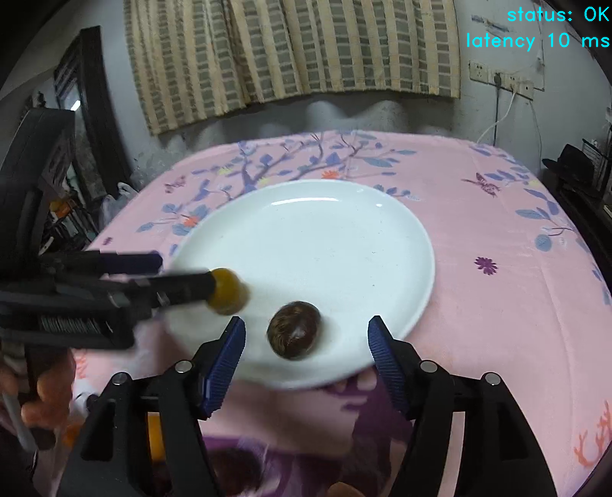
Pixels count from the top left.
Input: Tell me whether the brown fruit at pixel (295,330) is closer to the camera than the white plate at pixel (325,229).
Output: Yes
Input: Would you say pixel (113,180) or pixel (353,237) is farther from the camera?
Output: Pixel (113,180)
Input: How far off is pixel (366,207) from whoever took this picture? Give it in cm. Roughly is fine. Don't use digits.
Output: Twenty-six centimetres
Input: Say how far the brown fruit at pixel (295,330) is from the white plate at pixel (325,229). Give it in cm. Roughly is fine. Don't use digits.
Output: Fourteen centimetres
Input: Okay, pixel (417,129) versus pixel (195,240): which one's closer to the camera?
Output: Pixel (195,240)
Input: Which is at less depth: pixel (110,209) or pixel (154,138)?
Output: Pixel (110,209)
